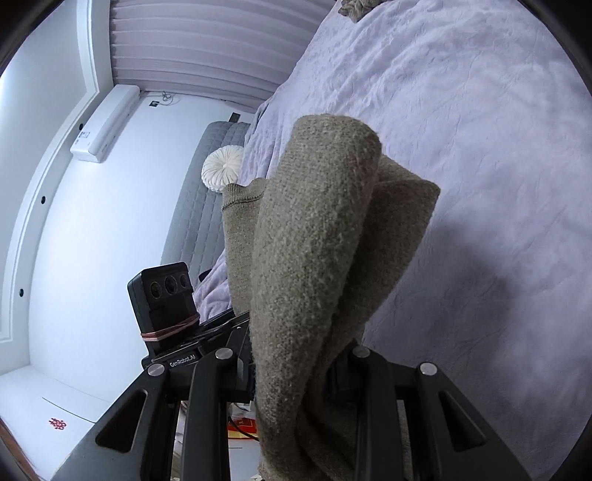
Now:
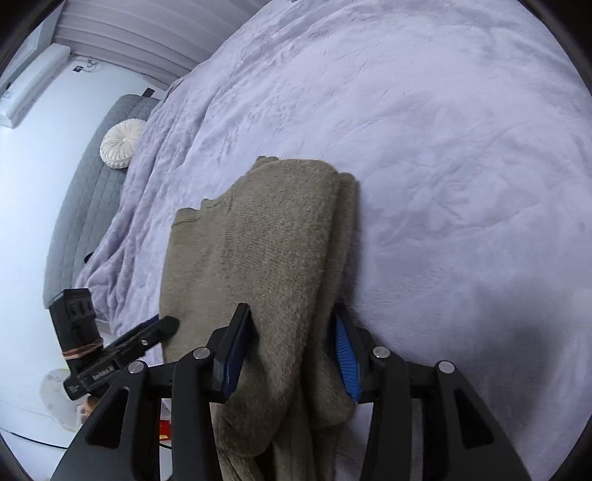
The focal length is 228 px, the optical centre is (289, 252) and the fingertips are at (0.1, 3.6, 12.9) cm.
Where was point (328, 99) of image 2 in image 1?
[437, 160]
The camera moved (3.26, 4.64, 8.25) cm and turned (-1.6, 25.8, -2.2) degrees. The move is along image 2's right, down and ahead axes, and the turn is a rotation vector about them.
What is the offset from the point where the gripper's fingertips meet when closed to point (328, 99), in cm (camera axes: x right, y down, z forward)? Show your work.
In image 1: (437, 160)
Lens distortion: too large to triangulate
Estimated depth ≈ 20.3 cm
Right of the camera ≈ 4.2 cm
Down from the camera ≈ -16.5 cm
From the fingertips = (right, down, depth) - fingertips = (4.2, -16.5, 20.3) - (0.1, 3.6, 12.9) = (4.1, -20.1, 7.4) cm
Is that point where the fingertips would close? no
